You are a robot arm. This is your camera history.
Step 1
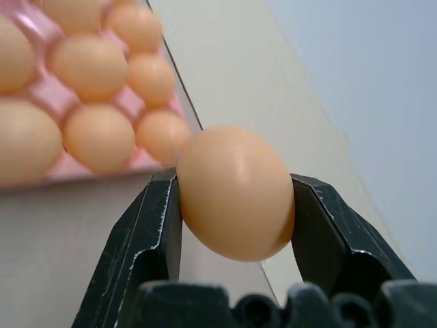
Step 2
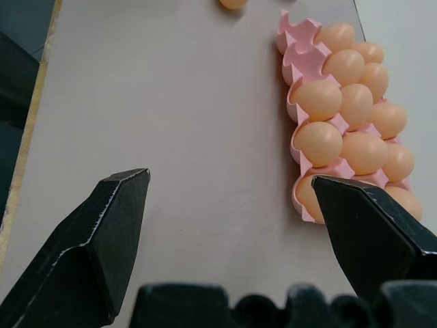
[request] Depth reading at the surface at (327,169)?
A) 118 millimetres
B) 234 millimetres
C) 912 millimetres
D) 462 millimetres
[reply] B
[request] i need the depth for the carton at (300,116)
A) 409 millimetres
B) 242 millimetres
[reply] B
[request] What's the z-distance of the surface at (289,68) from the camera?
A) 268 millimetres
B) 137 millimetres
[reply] A
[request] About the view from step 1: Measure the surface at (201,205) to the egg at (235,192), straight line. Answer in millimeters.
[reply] 12 millimetres
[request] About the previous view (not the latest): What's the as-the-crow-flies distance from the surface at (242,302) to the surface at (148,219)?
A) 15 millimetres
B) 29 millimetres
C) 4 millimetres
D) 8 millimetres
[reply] B
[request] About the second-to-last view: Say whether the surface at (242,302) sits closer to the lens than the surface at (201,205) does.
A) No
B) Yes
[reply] B
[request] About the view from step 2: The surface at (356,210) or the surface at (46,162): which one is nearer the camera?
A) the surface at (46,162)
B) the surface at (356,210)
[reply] B
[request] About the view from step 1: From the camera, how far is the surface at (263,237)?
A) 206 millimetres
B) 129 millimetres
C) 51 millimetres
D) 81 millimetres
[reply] D
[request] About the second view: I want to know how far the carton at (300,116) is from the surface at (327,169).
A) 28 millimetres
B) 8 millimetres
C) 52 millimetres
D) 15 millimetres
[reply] C
